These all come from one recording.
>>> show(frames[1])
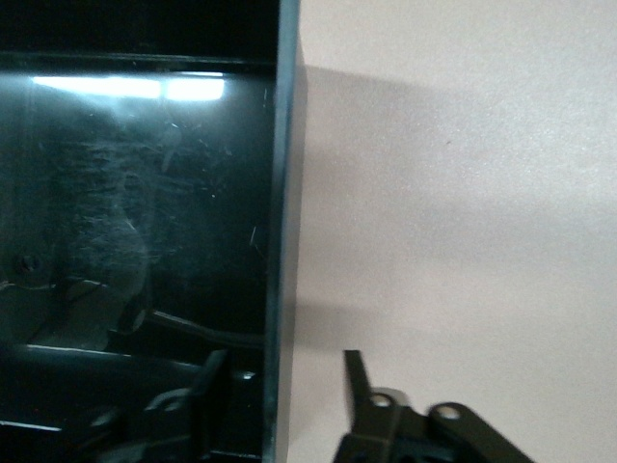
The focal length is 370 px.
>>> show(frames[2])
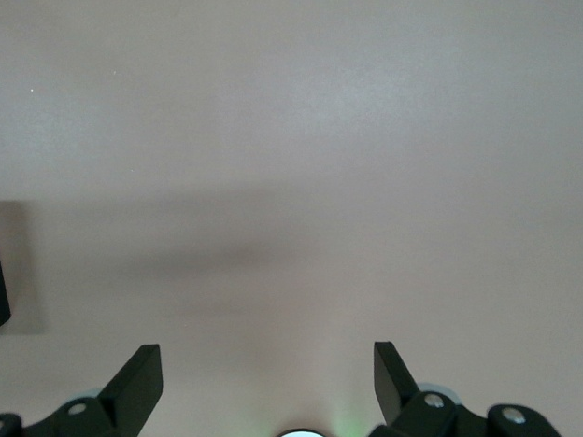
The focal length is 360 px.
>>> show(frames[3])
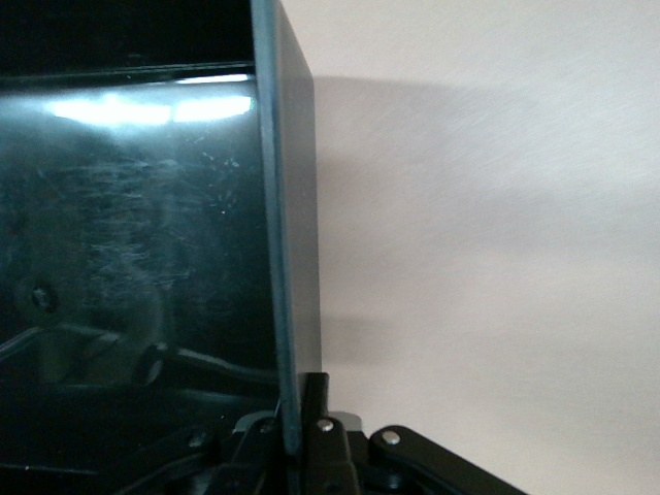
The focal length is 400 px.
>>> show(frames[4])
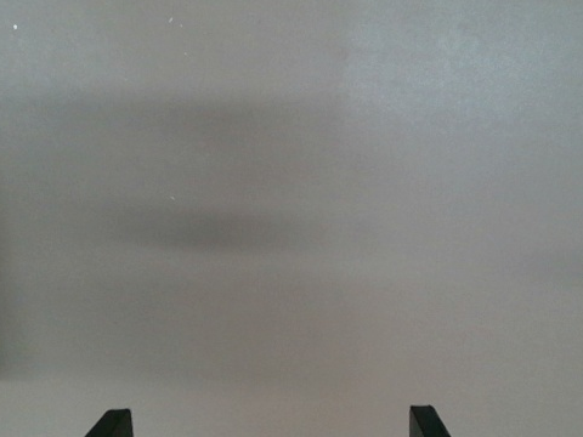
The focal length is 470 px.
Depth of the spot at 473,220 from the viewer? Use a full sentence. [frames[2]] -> The distance between the lens and the spot at 473,220 is 60.7cm.
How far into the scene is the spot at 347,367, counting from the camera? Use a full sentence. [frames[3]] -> Relative to the camera, the spot at 347,367 sits at a depth of 22.1cm.
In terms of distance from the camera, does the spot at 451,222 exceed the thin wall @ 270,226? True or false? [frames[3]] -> true
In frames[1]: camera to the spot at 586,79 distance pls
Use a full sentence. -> The z-distance from the camera to the spot at 586,79 is 16.2cm.
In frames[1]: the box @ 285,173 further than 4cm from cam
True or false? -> true
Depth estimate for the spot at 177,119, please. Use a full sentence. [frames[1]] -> The z-distance from the camera to the spot at 177,119 is 18.5cm.
